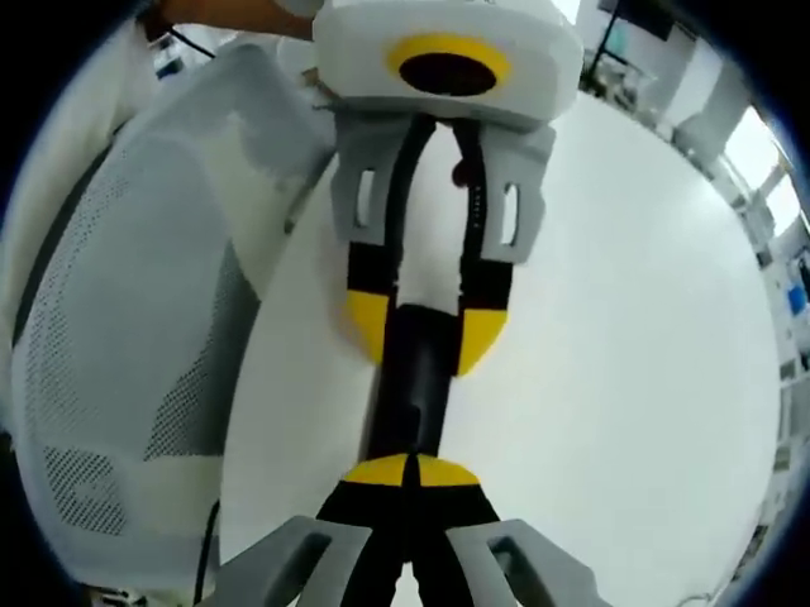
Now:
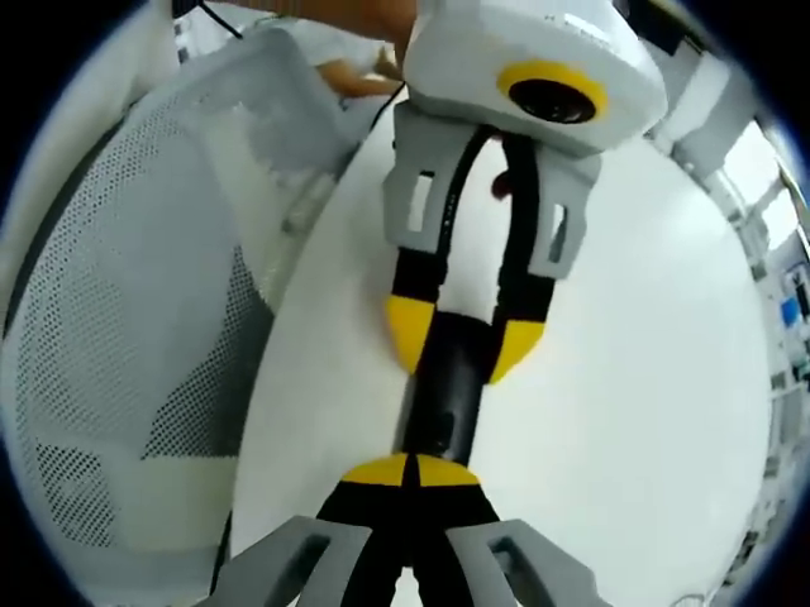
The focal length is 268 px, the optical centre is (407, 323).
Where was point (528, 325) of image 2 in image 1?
[488, 313]
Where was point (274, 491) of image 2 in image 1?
[257, 482]
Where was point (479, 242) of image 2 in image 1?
[446, 235]
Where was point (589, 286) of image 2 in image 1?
[567, 272]
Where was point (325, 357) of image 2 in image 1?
[298, 355]
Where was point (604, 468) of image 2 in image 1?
[590, 462]
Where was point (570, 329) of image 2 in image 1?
[545, 318]
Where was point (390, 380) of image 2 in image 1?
[361, 375]
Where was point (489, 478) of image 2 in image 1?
hidden
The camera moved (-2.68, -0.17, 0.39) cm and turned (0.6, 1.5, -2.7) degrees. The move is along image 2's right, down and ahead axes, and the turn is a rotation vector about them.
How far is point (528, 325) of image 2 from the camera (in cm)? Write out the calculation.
In image 1: (488, 313)
Lens distortion: too large to triangulate
Depth by eye ≈ 12.5 cm
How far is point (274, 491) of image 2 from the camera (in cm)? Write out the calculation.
In image 1: (257, 482)
Lens distortion: too large to triangulate
Depth by eye ≈ 13.5 cm
